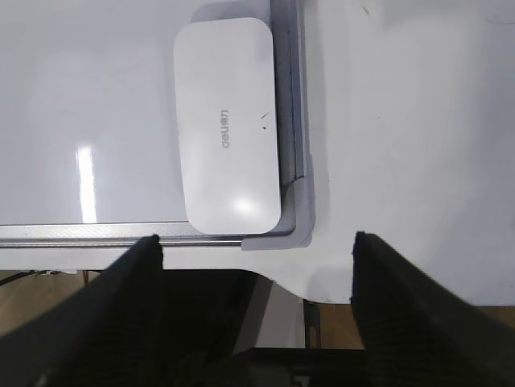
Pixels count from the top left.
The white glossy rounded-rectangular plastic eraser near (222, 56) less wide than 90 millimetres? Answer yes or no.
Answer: Yes
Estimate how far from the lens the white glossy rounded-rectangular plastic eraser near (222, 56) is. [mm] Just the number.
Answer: 234
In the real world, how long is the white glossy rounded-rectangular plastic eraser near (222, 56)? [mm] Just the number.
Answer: 130
